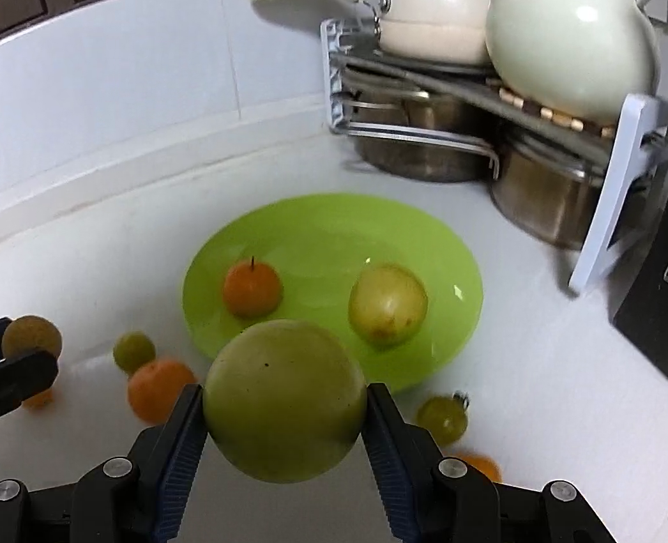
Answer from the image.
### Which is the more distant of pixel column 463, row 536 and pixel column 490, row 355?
pixel column 490, row 355

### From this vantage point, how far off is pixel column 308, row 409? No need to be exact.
92 millimeters

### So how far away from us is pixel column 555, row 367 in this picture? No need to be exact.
236 millimeters

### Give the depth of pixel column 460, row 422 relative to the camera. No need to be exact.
188 millimeters

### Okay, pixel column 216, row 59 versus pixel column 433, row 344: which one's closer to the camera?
pixel column 433, row 344

